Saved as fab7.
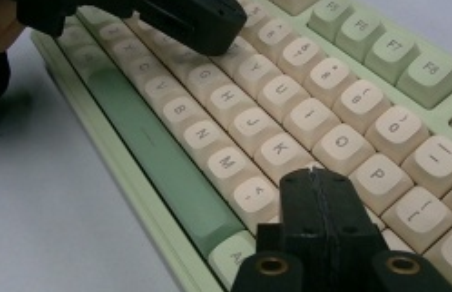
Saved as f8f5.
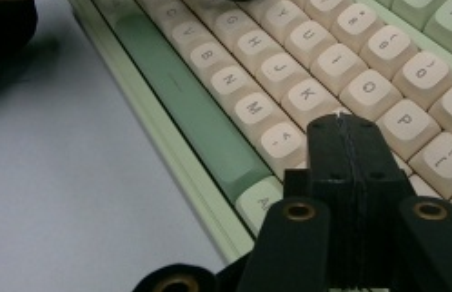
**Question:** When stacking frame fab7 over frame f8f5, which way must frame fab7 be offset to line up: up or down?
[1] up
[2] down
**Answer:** 1

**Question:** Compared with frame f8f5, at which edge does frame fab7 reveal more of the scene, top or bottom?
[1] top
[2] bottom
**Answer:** 1

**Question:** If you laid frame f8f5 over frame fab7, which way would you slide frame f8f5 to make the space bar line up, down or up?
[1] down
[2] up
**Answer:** 1

